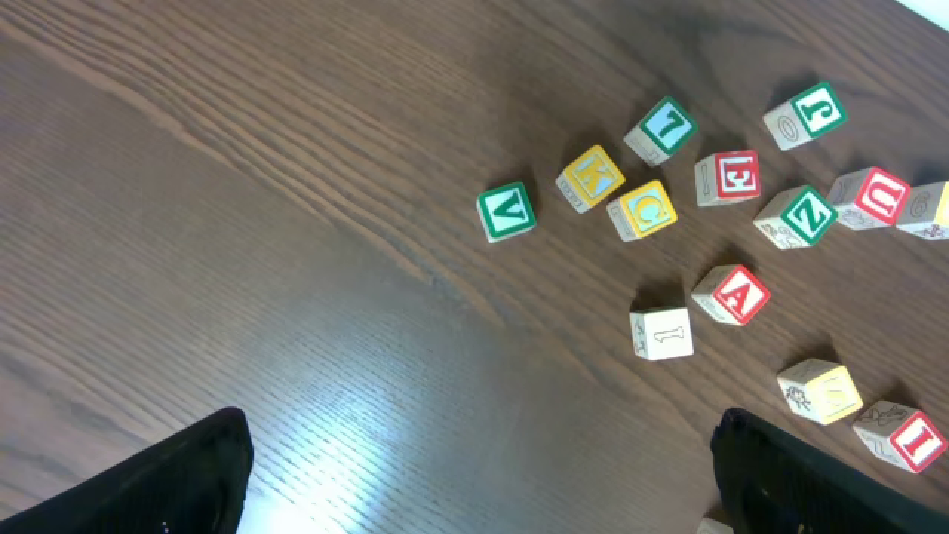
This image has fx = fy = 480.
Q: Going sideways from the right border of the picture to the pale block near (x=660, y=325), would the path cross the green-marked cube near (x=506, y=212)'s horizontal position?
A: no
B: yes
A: A: no
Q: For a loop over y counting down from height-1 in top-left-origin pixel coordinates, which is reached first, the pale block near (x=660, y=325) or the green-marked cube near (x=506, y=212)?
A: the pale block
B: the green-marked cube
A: A: the pale block
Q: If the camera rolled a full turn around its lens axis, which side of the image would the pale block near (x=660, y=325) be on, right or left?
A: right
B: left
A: A: right
